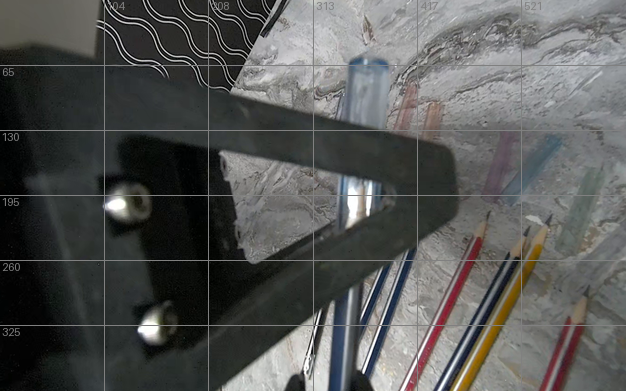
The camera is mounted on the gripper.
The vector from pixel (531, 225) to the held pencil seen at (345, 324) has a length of 16.1 centimetres.
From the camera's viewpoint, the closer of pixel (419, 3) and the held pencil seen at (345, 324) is the held pencil seen at (345, 324).
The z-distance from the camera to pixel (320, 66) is 42.0 centimetres.
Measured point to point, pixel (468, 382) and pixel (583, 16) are 24.3 centimetres apart.
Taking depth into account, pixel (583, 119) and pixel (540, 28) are 8.6 centimetres apart.
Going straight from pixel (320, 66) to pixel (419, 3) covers 13.7 centimetres.
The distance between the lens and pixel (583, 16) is 21.4 centimetres.
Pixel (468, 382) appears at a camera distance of 16.6 centimetres.
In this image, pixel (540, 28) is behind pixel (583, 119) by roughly 4.6 centimetres.
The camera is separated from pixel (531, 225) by 18.0 centimetres.
